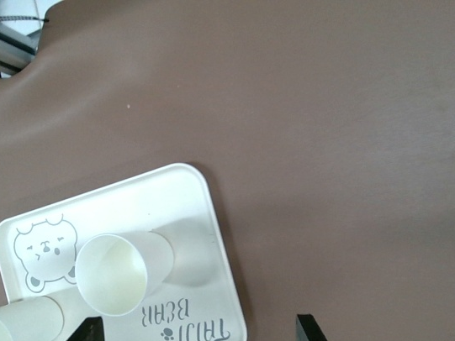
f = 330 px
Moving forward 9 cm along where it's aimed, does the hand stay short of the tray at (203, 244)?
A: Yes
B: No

A

